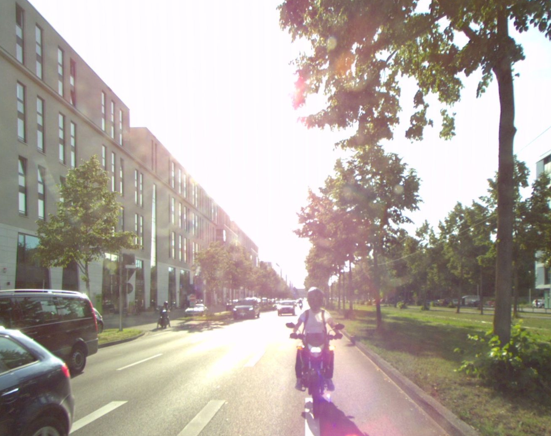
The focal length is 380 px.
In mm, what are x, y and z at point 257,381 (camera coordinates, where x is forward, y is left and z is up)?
(7351, 363, -3331)

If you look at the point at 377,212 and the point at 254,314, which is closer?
the point at 377,212

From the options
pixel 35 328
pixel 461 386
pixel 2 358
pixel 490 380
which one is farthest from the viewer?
pixel 35 328

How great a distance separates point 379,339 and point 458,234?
25984mm

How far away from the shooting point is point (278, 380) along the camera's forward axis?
24.0 feet

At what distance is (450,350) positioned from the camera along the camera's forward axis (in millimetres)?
9858

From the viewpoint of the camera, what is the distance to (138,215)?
52.2m

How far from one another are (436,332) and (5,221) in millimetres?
30309

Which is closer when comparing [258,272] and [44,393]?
[44,393]

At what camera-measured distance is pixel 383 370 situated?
7.24m

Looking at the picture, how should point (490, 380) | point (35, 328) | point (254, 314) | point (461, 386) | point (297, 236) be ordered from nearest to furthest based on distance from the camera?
1. point (490, 380)
2. point (461, 386)
3. point (35, 328)
4. point (297, 236)
5. point (254, 314)

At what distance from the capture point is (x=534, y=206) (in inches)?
979

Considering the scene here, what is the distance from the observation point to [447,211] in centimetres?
3524

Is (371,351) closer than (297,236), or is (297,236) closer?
(371,351)

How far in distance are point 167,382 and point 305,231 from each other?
1856 cm

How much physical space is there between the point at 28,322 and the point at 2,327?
26.2 inches

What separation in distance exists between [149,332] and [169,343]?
6.30m

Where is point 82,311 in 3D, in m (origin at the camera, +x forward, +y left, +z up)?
(9.31, 4.68, -2.30)

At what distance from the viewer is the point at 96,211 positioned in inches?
687

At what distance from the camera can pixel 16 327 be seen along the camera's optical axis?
702cm

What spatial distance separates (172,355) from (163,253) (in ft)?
161

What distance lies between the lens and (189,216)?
73147 mm

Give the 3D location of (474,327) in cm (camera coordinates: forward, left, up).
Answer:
(1722, -971, -519)
